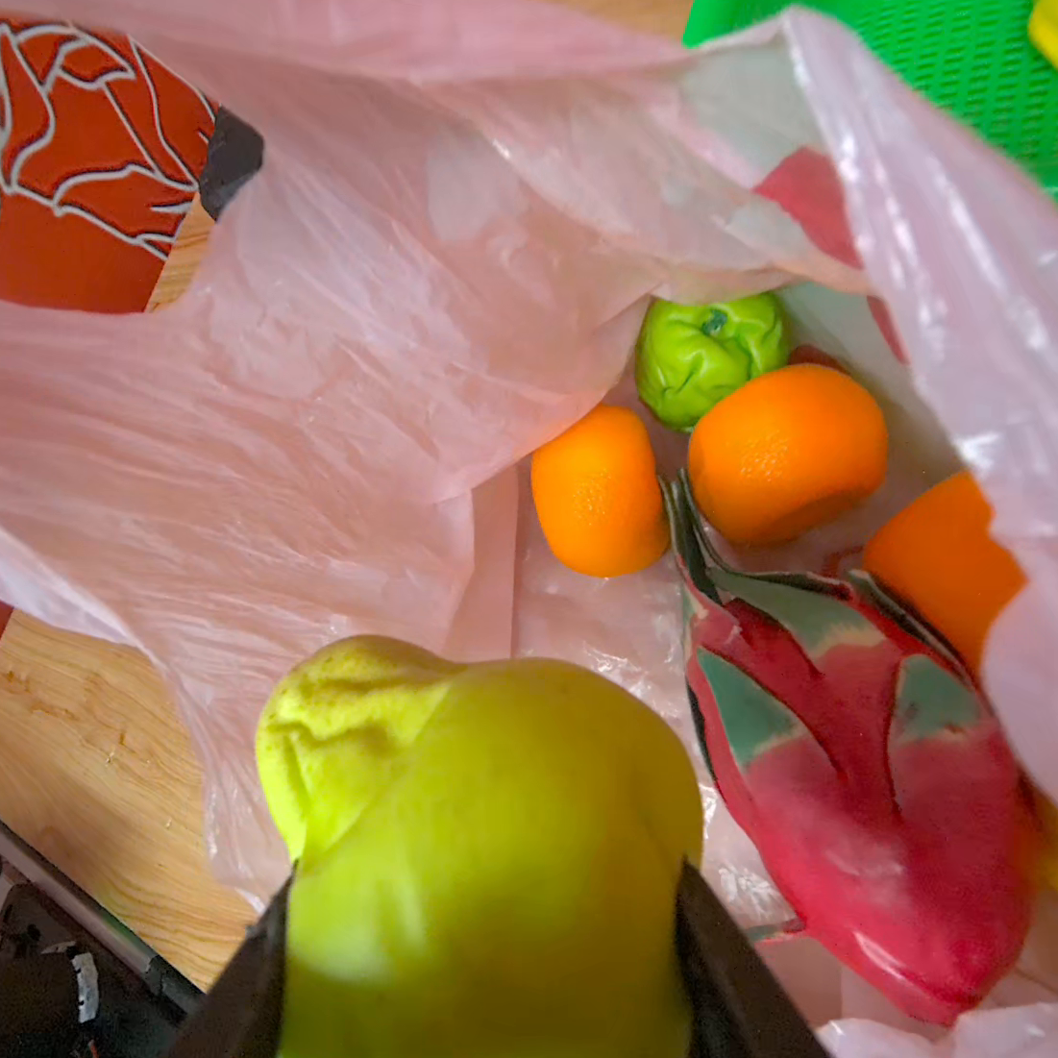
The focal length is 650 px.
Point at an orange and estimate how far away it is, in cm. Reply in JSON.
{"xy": [786, 455], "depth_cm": 24.2}
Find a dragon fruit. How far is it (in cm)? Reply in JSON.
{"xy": [870, 782], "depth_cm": 17.9}
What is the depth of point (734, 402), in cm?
25.6
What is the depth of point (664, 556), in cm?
30.8
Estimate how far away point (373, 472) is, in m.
0.227
